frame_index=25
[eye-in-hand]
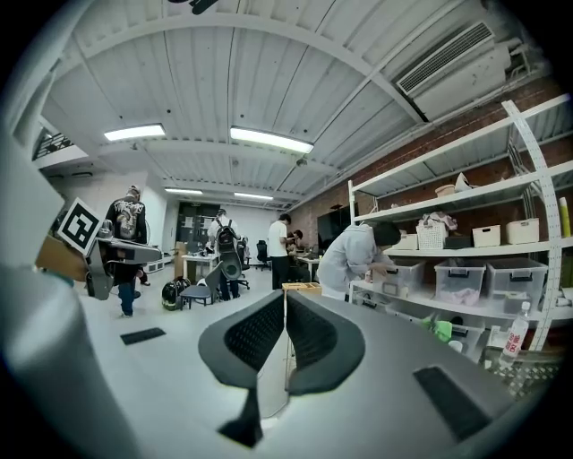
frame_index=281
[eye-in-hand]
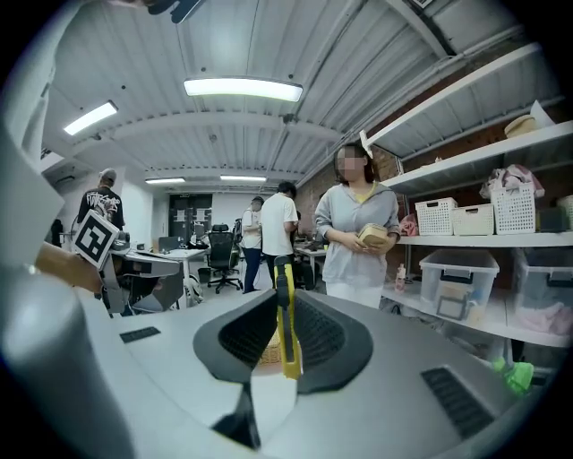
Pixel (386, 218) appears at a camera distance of 66 cm.
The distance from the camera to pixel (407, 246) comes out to 120 cm.
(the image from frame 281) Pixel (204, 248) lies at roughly 266 cm from the camera.
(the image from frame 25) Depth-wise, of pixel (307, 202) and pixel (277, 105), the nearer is pixel (277, 105).
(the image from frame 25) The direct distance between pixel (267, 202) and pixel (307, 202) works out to 177 cm.
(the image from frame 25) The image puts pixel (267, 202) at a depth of 547 cm.
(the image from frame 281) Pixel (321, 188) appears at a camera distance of 307 cm.
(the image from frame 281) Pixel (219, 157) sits 297 cm from the camera.
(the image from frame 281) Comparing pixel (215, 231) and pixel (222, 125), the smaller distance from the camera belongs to pixel (222, 125).
